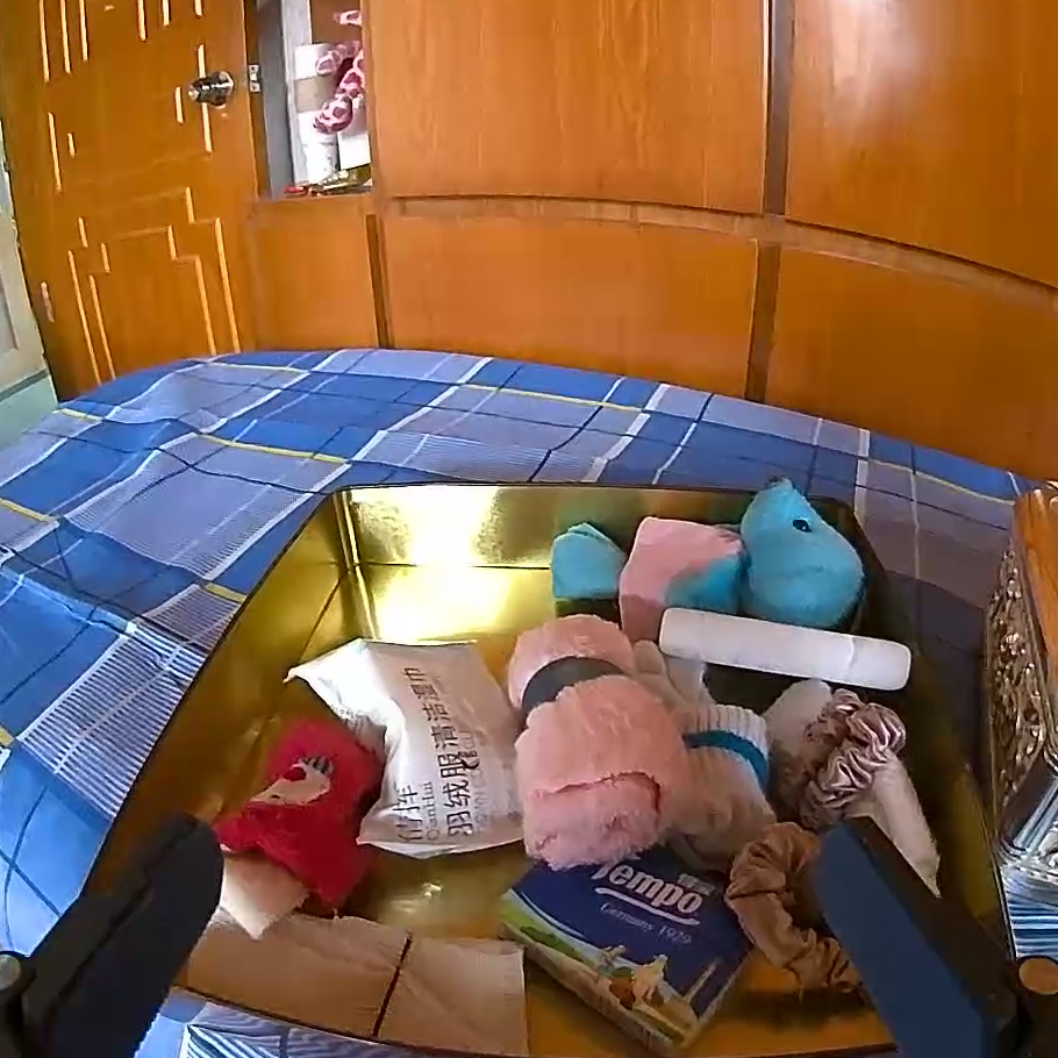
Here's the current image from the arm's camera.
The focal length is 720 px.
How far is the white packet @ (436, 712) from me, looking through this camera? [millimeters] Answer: 244 millimeters
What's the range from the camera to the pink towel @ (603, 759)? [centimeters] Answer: 20.0 centimeters
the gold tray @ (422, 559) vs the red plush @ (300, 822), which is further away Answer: The gold tray
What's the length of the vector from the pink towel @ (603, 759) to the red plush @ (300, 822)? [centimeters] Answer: 9.4 centimeters
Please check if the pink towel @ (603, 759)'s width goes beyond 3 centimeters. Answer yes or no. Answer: Yes
